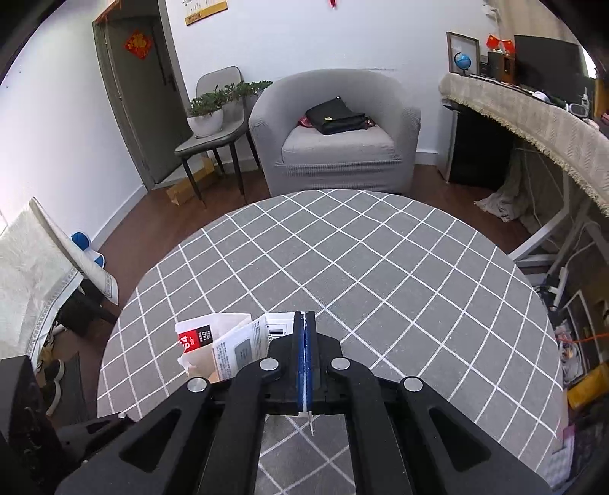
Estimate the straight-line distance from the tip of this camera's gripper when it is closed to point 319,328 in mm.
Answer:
62

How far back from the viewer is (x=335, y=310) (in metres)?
0.195

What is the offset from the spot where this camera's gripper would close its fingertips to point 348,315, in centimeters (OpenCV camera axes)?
(3.6, 1.3, 6.1)

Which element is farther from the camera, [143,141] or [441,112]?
[143,141]

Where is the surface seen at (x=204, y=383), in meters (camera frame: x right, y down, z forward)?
(-0.033, 0.042, 0.064)

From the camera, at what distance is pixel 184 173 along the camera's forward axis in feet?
6.538

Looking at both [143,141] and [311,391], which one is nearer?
[311,391]

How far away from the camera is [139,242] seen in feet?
4.241

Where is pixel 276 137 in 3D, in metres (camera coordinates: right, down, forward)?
(-0.112, -0.494, 0.880)

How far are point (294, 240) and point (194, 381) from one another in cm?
21.1

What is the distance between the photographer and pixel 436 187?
47.21 inches

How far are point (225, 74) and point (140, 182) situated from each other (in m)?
1.410

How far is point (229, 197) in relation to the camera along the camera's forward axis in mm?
1431

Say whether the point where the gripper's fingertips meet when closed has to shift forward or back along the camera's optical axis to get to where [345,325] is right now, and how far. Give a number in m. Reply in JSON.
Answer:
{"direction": "forward", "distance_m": 0.055}

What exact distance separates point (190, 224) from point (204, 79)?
39.60 inches

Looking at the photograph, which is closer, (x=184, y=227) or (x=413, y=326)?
(x=413, y=326)

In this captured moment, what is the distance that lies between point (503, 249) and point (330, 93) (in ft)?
4.056

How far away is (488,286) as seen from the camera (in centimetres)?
17.8

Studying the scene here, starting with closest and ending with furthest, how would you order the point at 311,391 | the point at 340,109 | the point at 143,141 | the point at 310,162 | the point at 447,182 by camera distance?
the point at 311,391 < the point at 310,162 < the point at 340,109 < the point at 447,182 < the point at 143,141

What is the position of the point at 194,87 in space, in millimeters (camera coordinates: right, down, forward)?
(-771, -1197, 1193)

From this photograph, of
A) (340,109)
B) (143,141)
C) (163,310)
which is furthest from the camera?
(143,141)

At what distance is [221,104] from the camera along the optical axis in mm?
1058

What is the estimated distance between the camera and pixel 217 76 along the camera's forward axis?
3.600 feet

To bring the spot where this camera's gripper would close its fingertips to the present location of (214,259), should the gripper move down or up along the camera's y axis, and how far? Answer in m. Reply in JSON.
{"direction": "up", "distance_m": 0.033}

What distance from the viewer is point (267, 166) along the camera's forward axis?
3.201 feet

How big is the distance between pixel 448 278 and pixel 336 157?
824 millimetres

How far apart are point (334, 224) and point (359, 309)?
116 mm
